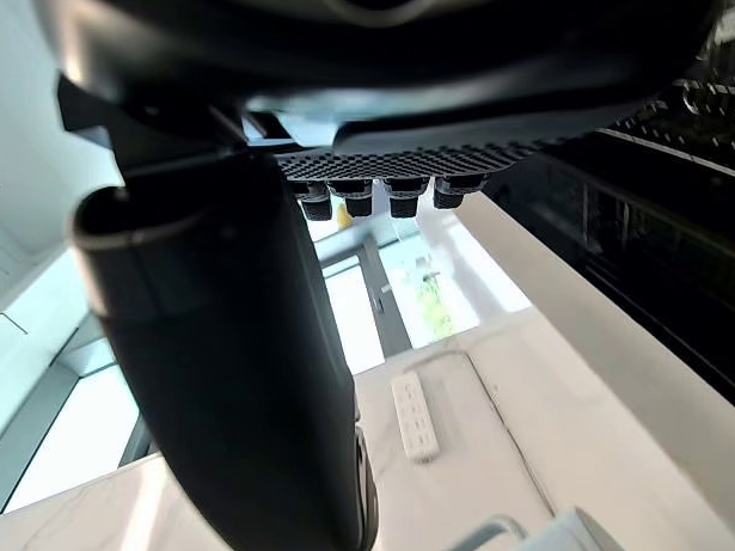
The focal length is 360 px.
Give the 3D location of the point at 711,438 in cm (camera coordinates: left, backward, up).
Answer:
(-14.7, -15.0, -6.9)

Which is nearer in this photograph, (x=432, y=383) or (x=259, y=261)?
(x=259, y=261)

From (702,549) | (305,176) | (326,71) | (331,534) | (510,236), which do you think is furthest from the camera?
(510,236)

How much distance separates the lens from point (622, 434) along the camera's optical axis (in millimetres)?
194

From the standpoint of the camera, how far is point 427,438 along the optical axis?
74.9 cm

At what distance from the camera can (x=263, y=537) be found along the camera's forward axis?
0.06 metres

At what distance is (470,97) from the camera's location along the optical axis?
0.05 m

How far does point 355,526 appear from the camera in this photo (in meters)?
0.07

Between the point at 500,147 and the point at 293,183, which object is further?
the point at 293,183

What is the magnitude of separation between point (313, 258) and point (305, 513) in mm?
43

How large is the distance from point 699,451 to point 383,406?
2.544 feet

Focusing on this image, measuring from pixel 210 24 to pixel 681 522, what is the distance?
0.24 meters

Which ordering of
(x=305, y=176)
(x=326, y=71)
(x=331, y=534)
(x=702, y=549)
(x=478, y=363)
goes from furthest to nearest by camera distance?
(x=478, y=363) → (x=702, y=549) → (x=305, y=176) → (x=331, y=534) → (x=326, y=71)

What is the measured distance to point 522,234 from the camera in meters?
0.31

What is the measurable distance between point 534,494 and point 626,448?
0.53 metres

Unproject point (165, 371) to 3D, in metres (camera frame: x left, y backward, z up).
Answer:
(0.027, -0.048, -0.013)

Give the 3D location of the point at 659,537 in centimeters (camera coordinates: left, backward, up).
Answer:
(-15.7, -18.9, -14.1)

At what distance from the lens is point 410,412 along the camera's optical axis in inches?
31.93

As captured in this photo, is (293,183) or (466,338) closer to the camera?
(293,183)

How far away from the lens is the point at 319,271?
6.7 cm

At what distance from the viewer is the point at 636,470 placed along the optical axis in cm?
19.0

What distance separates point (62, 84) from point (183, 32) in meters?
0.02

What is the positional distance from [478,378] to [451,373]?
67 mm
